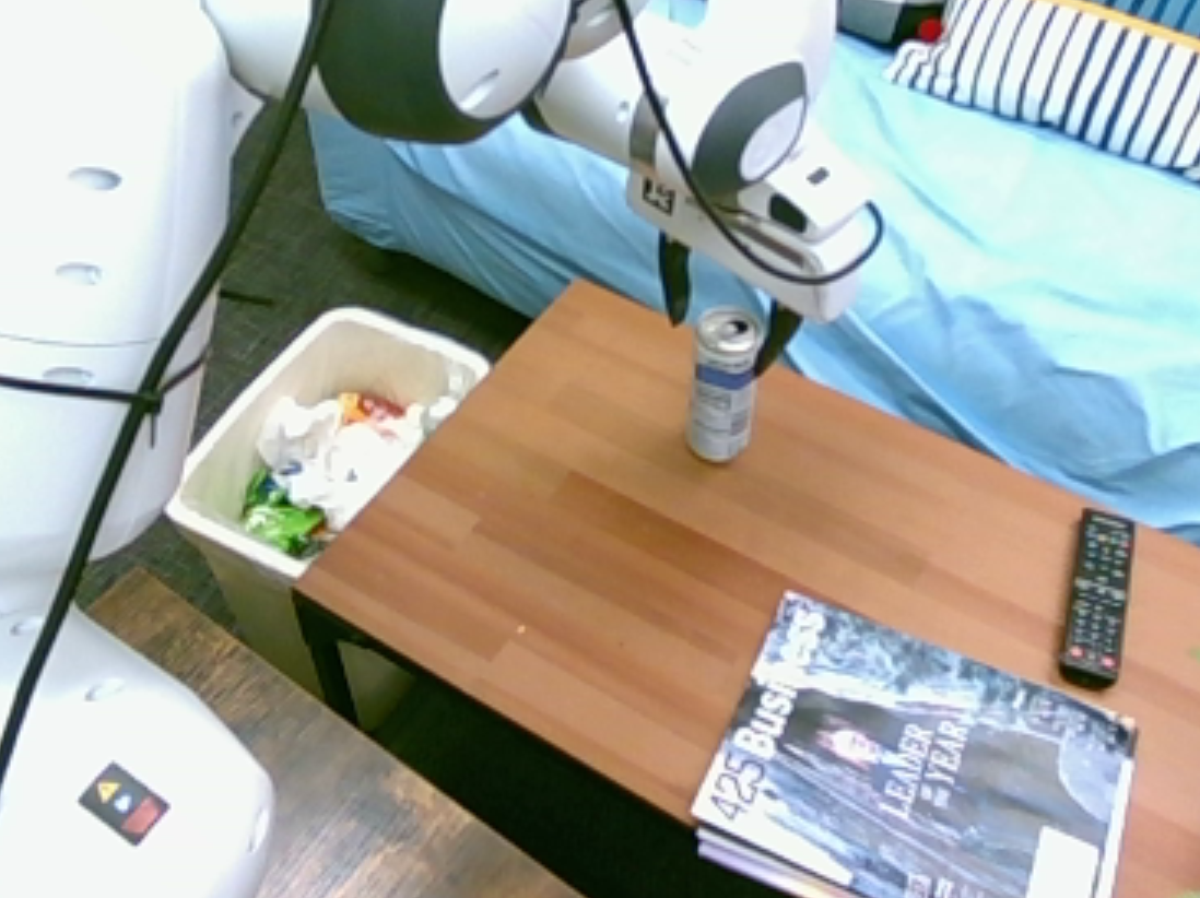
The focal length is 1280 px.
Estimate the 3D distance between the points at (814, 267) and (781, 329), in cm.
8.7
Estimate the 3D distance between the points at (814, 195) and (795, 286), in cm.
8.1
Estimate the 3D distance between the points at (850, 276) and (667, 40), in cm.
23.3
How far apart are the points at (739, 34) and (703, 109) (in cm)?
5.7
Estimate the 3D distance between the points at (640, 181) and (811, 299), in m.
0.169
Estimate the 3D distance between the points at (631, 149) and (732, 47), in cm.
8.7
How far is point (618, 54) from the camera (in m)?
0.793
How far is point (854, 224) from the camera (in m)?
0.902
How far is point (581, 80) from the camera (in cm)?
80.2
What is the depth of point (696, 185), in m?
0.789
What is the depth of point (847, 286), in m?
0.915
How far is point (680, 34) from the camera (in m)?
0.796
